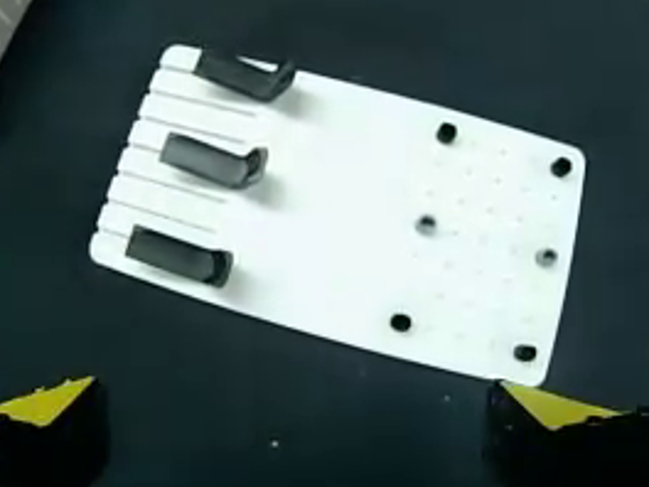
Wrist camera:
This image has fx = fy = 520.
Check whether the width of the white board near (328,237) is under 40 centimeters. (Y/N) Y
If I'm looking through this camera, how far away is the white board near (328,237), in centimetres? Number only. 31.0
